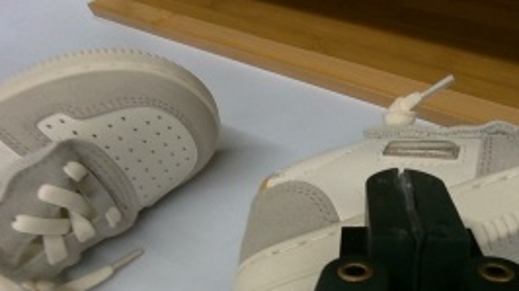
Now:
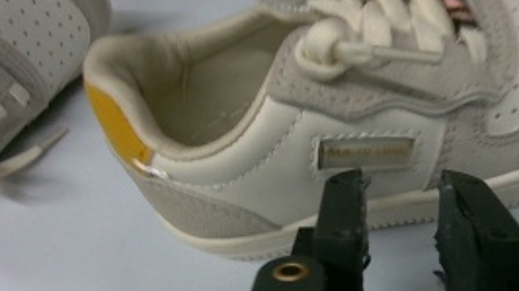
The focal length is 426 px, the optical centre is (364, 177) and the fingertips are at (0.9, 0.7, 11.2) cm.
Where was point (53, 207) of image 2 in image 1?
out of view
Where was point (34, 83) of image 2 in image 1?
[128, 204]
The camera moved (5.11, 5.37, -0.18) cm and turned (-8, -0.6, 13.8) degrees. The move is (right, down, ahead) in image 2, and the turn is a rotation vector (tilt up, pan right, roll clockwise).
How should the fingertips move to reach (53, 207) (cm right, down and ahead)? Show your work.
In image 1: out of view, so can't triangulate
Depth ≈ 18.2 cm
Right of the camera = (x − centre x) × depth ÷ focal length = (53 − 364) × 18.2 ÷ 426 = -13.3 cm
Down from the camera = (y − centre y) × depth ÷ focal length = (207 − 177) × 18.2 ÷ 426 = 1.3 cm
Offset = (right, down, depth) − fingertips = (-13.3, 1.3, 18.2) − (0.9, 0.7, 11.2) = (-14.2, 0.6, 7.0) cm
If I closed now, would that point be between the fingertips? no
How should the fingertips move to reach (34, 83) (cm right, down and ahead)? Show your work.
In image 1: (128, 204)
Lens distortion: small
With the camera's turn undone = (128, 204) rotated by (8, 0.6, -13.8) degrees = (142, 199)
Shift in y = 199 − 83 = 116 px
Pixels from centre = 199 − 177 = 22 px
Depth = (focal length × move down − pixels from centre × move ahead) ÷ shift = (426 × 5.37 − 22 × (-0.18)) ÷ 116 = (2287.62 − (-3.96)) ÷ 116 = 2291.58 ÷ 116 = 19.8 cm
Right of the camera ≈ -15.6 cm
Down from the camera ≈ -4.4 cm
Offset = (right, down, depth) − fingertips = (-15.6, -4.4, 19.8) − (0.9, 0.7, 11.2) = (-16.5, -5.1, 8.6) cm
If I closed now, would that point be between the fingertips? no
